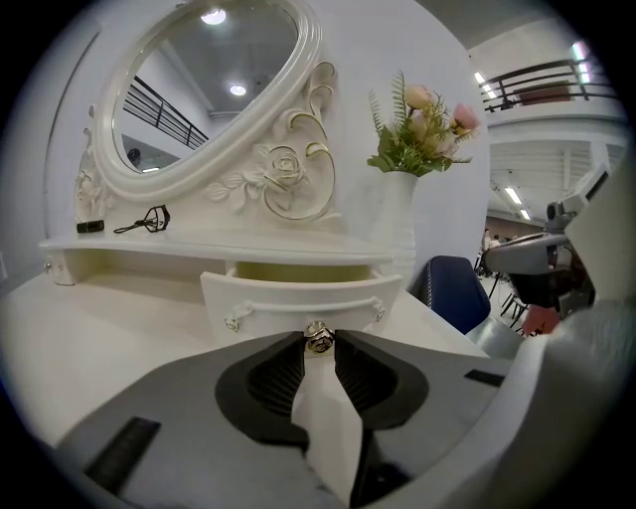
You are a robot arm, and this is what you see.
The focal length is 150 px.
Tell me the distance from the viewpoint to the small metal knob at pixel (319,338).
Somewhere near 10.0 cm.
